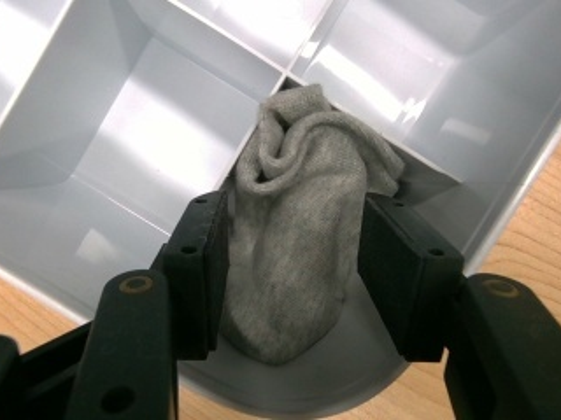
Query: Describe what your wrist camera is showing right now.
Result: A grey, knitted piece of fabric that looks like a sock is bunched up in one compartment of a light grey divided tray. My two black gripper fingers are on either side of it. The tray sits on a light wood-grain surface, and the other compartments in view look empty.
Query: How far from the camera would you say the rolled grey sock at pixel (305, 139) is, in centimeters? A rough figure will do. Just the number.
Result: 10
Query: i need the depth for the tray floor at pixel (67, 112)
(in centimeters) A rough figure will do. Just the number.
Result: 13
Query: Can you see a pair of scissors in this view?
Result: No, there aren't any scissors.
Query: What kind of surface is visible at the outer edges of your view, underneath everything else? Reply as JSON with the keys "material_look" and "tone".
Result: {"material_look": "wood grain", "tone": "light brown"}
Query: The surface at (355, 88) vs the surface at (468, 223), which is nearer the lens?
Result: surface at (468, 223)
